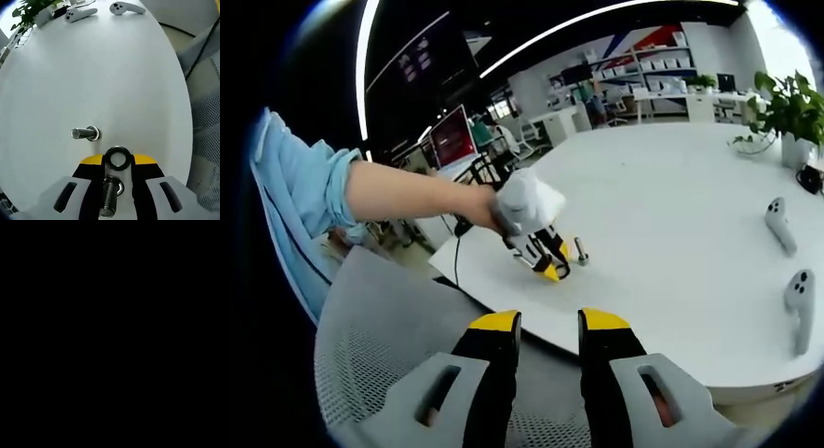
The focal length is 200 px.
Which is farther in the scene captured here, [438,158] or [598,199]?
[438,158]

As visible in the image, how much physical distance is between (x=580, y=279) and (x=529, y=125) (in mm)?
3631

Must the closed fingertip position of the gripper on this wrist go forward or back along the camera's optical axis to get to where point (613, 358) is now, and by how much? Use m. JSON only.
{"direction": "back", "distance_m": 0.068}

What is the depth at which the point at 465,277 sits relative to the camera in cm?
45.5

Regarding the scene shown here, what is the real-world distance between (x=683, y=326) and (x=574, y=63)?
565.7 centimetres

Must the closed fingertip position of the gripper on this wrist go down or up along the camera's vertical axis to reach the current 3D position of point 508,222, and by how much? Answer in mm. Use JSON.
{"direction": "up", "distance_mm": 57}

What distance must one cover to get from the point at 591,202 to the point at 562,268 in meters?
0.213

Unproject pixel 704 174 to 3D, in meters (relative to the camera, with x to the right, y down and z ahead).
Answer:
(0.447, -0.133, 0.382)

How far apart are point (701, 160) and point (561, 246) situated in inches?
20.74

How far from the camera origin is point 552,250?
34.4cm

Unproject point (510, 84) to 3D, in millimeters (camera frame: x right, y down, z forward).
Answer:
(-882, -4041, 4622)

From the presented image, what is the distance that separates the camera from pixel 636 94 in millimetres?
2089

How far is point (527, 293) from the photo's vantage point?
0.340 metres

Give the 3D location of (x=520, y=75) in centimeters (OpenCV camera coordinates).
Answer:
(-57.1, -418.1, 440.5)

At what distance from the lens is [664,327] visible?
192mm

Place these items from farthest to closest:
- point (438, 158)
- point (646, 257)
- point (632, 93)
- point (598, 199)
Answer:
point (632, 93), point (438, 158), point (598, 199), point (646, 257)

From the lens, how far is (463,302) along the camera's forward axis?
377 mm

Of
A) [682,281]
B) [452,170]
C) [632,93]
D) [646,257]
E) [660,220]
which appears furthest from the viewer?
[632,93]

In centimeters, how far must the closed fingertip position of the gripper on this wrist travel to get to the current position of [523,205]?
11.5

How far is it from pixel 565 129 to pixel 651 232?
3.382 meters

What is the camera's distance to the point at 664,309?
213 mm

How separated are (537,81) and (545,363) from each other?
5827 mm

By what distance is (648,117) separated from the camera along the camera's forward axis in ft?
12.319

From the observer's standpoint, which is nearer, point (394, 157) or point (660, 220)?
point (660, 220)

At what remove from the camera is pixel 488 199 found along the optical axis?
0.267 m

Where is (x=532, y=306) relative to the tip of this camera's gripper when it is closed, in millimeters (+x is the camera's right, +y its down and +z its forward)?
(-23, 83, 185)

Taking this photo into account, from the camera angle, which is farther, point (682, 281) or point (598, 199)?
point (598, 199)
